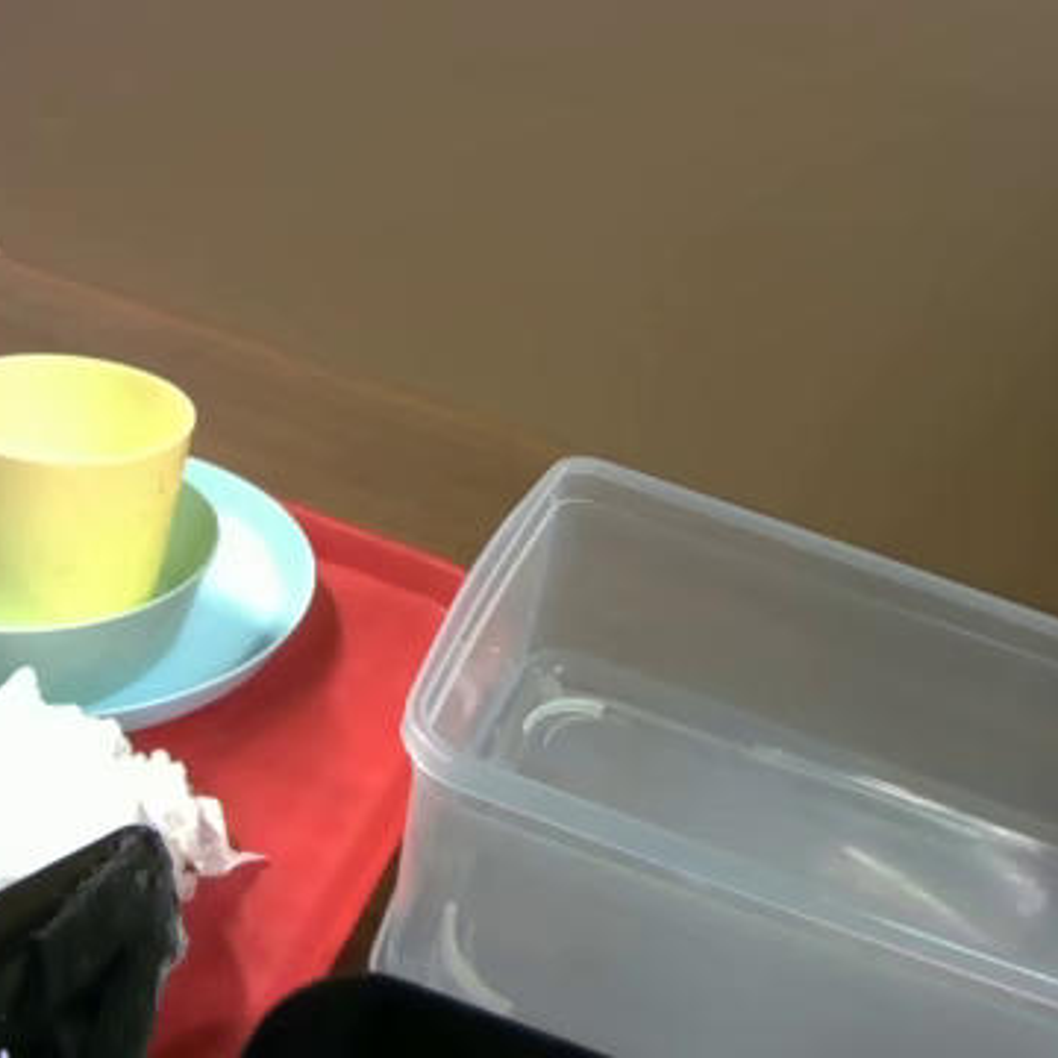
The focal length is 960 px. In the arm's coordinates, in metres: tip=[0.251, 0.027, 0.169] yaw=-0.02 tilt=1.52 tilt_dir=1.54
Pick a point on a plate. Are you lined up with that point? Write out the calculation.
Plate: pixel (260, 583)
Where the gripper would land if lowered straight down: below the picture
Offset right in the picture ≈ -0.106 m
Offset up in the picture ≈ 0.249 m
Picture right, in the arm's axes = (cos(yaw), sin(yaw)) = (cos(-0.02), sin(-0.02)) = (1.000, -0.020)
Picture up, in the arm's axes = (-sin(yaw), cos(yaw)) = (0.020, 1.000)
Move = offset right × picture right + offset up × picture up = -0.106 × (1.000, -0.020) + 0.249 × (0.020, 1.000) = (-0.101, 0.251) m
New position = tip + move = (0.251, 0.027) + (-0.101, 0.251) = (0.150, 0.278) m
Distance to move = √((-0.101)² + 0.251²) = 0.271 m
Lined up (within 0.02 m)? 0.271 ≥ 0.02, so no
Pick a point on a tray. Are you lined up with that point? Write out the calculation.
Tray: pixel (292, 750)
Where the gripper would land if lowered straight down: below the picture
Offset right in the picture ≈ -0.070 m
Offset up in the picture ≈ 0.184 m
Picture right, in the arm's axes = (cos(yaw), sin(yaw)) = (cos(-0.02), sin(-0.02)) = (1.000, -0.020)
Picture up, in the arm's axes = (-sin(yaw), cos(yaw)) = (0.020, 1.000)
Move = offset right × picture right + offset up × picture up = -0.070 × (1.000, -0.020) + 0.184 × (0.020, 1.000) = (-0.066, 0.185) m
New position = tip + move = (0.251, 0.027) + (-0.066, 0.185) = (0.185, 0.212) m
Distance to move = √((-0.066)² + 0.185²) = 0.196 m
Lined up (within 0.02 m)? 0.196 ≥ 0.02, so no
